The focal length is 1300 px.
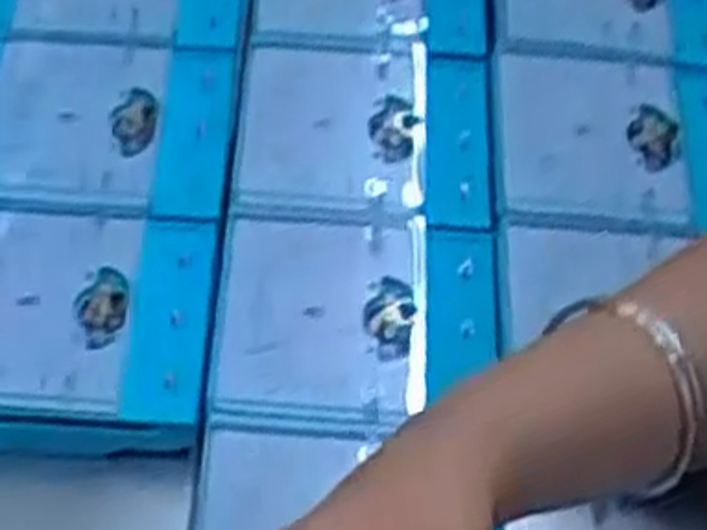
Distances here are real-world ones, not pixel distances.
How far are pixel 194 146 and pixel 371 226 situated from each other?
0.086 metres

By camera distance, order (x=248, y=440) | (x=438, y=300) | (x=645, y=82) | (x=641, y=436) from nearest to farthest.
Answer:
(x=641, y=436) < (x=248, y=440) < (x=438, y=300) < (x=645, y=82)

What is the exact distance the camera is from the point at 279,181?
0.561 meters

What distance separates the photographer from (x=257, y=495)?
1.593 feet

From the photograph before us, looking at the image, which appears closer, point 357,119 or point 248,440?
point 248,440

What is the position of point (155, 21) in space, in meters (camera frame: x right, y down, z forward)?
(-0.093, -0.116, 0.608)

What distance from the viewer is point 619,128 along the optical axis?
59.5 centimetres

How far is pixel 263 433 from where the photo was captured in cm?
49.4

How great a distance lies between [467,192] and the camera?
22.29 inches

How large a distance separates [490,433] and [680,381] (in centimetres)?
6.5

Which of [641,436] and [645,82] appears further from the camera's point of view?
[645,82]

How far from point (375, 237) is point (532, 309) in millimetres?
71

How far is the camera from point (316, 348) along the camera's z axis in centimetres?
52.0

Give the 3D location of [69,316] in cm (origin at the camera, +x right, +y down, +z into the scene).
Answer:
(-11.4, 2.1, 51.6)

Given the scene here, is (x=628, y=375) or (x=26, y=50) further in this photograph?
(x=26, y=50)

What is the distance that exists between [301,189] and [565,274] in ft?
0.381

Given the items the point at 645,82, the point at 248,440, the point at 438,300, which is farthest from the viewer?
the point at 645,82

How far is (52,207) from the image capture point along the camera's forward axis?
1.803 feet

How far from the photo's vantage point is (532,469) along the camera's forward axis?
1.189ft

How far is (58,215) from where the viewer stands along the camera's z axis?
1.796 ft

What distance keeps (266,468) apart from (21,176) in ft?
0.557

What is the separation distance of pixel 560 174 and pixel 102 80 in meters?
0.208

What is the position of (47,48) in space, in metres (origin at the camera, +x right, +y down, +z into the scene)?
(-0.143, -0.101, 0.595)
